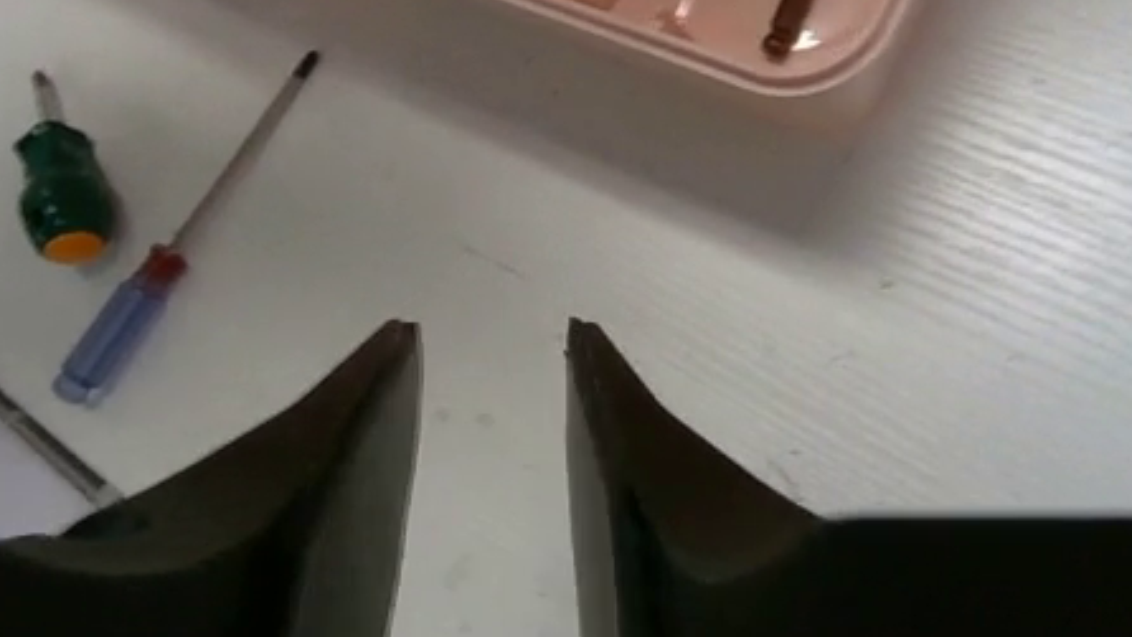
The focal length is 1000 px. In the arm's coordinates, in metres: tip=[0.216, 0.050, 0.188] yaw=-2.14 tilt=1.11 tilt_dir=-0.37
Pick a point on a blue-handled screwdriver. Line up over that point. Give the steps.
Blue-handled screwdriver: at (102, 359)
Going straight down, the gripper lands at: (728, 384)
Offset right in the image ≈ -0.247 m
Offset up in the image ≈ 0.012 m
Image right, in the arm's axes = (cos(yaw), sin(yaw)) = (cos(-2.14), sin(-2.14)) = (-0.539, -0.842)
Image up, in the arm's axes = (-sin(yaw), cos(yaw)) = (0.842, -0.539)
Move = offset right × image right + offset up × image up = -0.247 × (-0.539, -0.842) + 0.012 × (0.842, -0.539) = (0.143, 0.202) m
Goal = tip + move = (0.216, 0.050) + (0.143, 0.202) = (0.359, 0.252) m
Length of the move = √(0.143² + 0.202²) = 0.247 m
Lined up before the move (within 0.02 m)? 0.247 ≥ 0.02, so no
